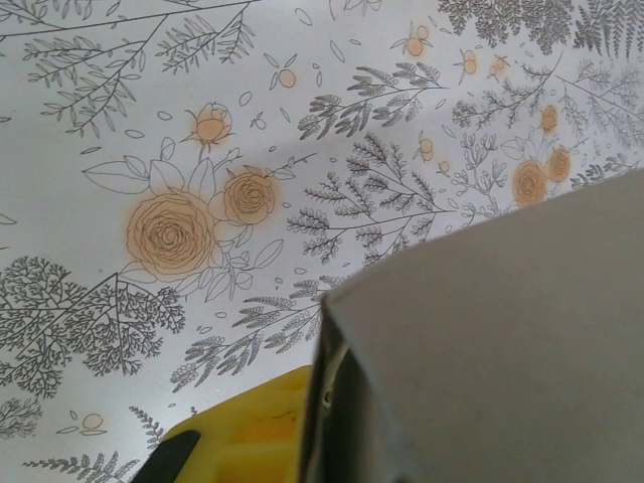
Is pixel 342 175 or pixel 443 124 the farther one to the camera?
pixel 443 124

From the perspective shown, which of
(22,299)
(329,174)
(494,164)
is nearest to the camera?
(22,299)

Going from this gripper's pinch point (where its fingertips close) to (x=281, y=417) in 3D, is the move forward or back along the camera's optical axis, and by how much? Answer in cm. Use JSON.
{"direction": "back", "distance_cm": 2.2}

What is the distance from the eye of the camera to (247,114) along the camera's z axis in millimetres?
195

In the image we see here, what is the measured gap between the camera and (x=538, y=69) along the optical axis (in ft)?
0.965

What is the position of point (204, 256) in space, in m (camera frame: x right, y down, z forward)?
(-0.059, 0.007, 0.192)

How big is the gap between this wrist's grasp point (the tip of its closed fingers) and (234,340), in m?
0.121

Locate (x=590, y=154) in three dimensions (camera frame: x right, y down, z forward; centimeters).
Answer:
(22.9, -7.6, 33.5)

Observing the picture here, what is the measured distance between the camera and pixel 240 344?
0.671ft

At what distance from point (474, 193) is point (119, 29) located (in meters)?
0.228

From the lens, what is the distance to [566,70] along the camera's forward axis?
1.016 ft

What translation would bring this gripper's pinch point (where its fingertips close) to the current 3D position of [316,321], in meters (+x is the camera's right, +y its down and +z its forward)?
(-0.007, 0.011, 0.130)

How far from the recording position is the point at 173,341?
18.9 centimetres

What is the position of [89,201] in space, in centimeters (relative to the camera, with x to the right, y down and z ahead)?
(-10.1, -1.7, 16.7)

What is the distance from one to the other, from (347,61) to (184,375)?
0.188 metres

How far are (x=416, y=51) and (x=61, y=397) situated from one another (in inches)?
10.28

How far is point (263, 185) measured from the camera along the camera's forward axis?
0.663 ft

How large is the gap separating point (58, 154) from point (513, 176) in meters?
0.284

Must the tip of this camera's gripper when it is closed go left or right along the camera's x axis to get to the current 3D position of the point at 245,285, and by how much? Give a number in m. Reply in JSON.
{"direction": "left", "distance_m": 0.043}

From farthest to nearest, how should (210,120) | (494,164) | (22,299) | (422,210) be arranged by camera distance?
(494,164) > (422,210) > (210,120) > (22,299)

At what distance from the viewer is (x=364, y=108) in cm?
22.6

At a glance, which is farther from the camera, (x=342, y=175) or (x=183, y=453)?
(x=342, y=175)

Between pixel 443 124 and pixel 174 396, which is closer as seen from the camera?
pixel 174 396

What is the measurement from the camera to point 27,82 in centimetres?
15.3

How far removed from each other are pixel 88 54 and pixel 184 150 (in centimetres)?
5.3

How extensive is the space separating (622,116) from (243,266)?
1.214 ft

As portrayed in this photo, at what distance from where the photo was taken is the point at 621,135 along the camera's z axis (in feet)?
1.166
